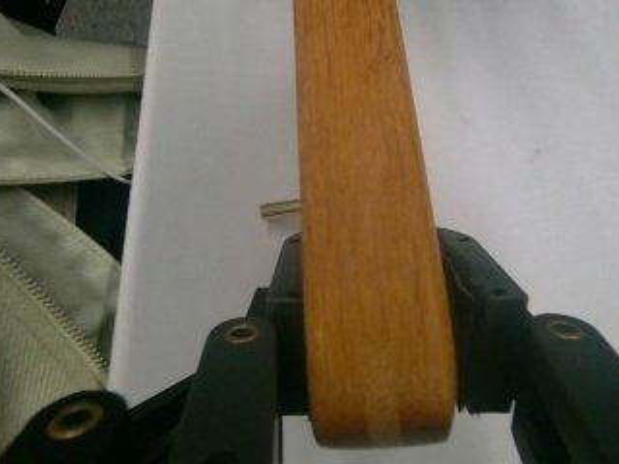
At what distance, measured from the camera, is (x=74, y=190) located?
8.65 inches

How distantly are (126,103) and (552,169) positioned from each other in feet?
0.801

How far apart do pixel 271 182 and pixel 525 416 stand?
0.494 ft

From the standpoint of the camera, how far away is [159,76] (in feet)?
0.708

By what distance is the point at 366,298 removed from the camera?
0.073 metres

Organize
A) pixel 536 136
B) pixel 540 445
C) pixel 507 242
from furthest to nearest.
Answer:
pixel 536 136, pixel 507 242, pixel 540 445

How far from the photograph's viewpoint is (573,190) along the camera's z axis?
0.211 meters

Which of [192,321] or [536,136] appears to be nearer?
[192,321]

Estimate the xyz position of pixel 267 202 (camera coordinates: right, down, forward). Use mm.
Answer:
(-19, -14, 195)

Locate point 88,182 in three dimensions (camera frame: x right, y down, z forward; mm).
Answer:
(-114, -26, 225)

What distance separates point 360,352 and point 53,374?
0.168 meters

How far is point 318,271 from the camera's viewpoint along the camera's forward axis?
0.248ft

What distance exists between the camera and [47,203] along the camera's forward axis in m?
0.208

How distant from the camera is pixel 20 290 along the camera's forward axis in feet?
0.592

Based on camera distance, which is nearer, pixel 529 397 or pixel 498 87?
pixel 529 397

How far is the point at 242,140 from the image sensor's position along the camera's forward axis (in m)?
0.206

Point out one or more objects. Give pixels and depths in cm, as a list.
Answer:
- jacket sleeve [18,194]: 19.7 cm
- peg [281,207]: 19.3 cm

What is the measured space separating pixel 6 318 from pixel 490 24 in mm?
294
